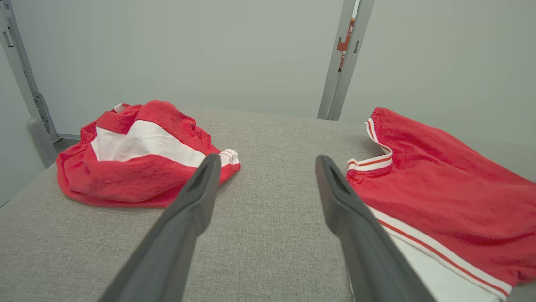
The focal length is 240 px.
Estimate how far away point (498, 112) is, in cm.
77.0
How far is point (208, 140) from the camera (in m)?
0.353
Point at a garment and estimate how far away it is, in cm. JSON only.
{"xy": [141, 150], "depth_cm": 22.9}
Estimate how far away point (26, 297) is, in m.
0.170
